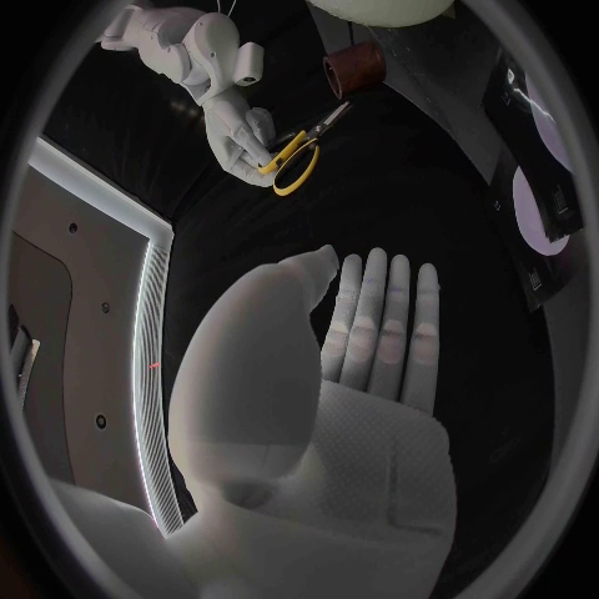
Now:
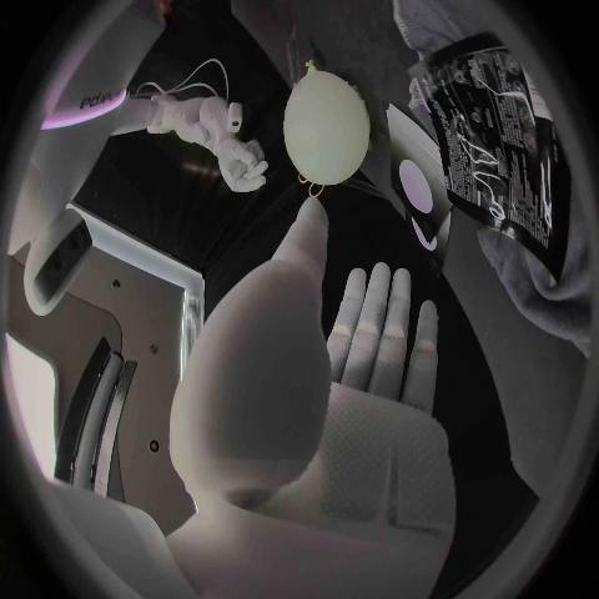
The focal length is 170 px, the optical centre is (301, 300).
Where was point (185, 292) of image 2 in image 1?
[149, 243]
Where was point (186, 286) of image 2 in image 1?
[152, 236]
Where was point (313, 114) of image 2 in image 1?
out of view
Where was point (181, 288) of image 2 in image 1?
[145, 238]
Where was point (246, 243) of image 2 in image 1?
[223, 193]
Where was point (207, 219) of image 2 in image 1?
[182, 158]
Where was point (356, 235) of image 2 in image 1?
[366, 201]
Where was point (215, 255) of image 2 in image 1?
[188, 204]
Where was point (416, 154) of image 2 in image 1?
out of view
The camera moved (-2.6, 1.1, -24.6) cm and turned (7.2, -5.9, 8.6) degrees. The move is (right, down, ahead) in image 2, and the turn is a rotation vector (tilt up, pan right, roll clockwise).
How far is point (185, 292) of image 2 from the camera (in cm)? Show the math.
Match in image 1: (149, 243)
Lens distortion: too large to triangulate
Depth ≈ 139.6 cm
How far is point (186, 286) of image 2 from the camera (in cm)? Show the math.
Match in image 1: (152, 236)
Lens distortion: too large to triangulate
Depth ≈ 142.5 cm
